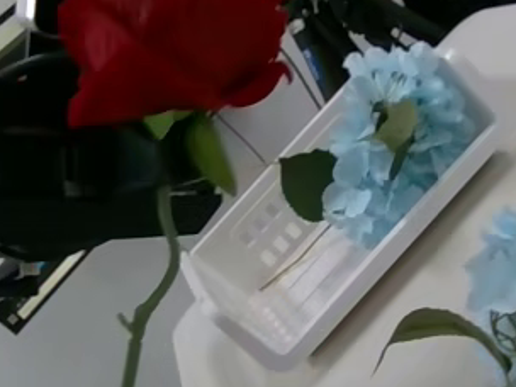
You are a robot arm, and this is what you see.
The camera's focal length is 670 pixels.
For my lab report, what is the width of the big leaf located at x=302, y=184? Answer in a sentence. The physical width of the big leaf located at x=302, y=184 comes out to 5.0 centimeters.
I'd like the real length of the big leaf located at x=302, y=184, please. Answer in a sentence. Physically, the big leaf located at x=302, y=184 is about 7.6 centimeters in length.
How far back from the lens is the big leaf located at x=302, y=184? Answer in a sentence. The distance from the camera to the big leaf located at x=302, y=184 is 73.2 centimeters.
